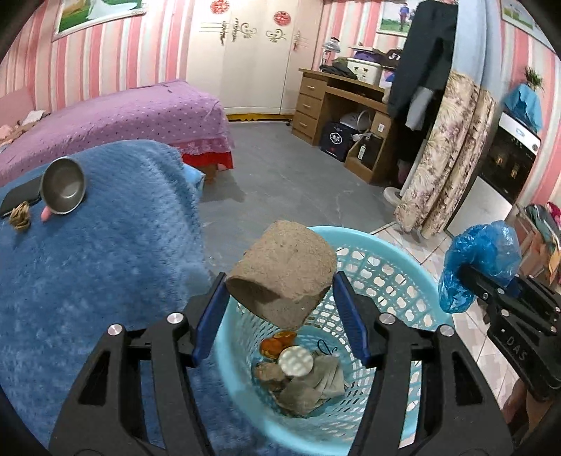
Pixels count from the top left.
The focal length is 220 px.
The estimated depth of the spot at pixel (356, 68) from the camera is 1.6 m.
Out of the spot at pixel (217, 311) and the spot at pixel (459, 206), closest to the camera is the spot at pixel (217, 311).
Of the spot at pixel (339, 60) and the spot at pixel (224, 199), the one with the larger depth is the spot at pixel (339, 60).
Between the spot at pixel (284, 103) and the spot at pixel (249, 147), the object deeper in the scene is the spot at pixel (284, 103).
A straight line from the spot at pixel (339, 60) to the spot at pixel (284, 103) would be 0.9 m long.
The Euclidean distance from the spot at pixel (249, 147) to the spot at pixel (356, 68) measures 1.3 m.
